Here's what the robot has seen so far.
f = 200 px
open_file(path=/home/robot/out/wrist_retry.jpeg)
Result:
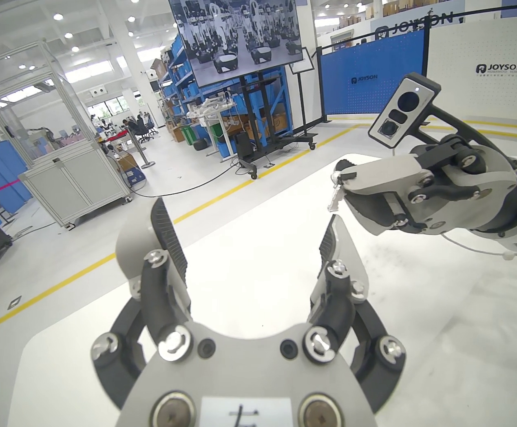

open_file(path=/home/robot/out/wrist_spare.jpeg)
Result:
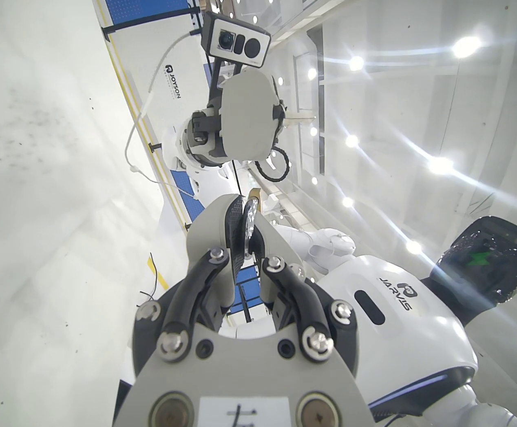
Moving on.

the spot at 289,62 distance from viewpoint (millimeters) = 7998
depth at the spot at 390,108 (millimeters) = 6469
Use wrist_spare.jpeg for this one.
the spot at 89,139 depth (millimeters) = 292
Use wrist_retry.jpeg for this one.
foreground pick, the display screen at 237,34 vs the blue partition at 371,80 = display screen
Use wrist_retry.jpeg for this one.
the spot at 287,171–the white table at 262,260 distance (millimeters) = 1935
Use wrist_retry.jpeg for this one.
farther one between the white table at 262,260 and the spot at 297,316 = white table at 262,260
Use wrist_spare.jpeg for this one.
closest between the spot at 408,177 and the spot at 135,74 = spot at 135,74
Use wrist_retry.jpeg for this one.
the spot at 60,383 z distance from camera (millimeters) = 260
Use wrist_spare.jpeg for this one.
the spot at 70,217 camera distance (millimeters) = 216
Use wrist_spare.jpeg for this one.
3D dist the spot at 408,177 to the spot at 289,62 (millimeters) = 6486
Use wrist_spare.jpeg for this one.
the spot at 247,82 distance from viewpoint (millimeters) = 130
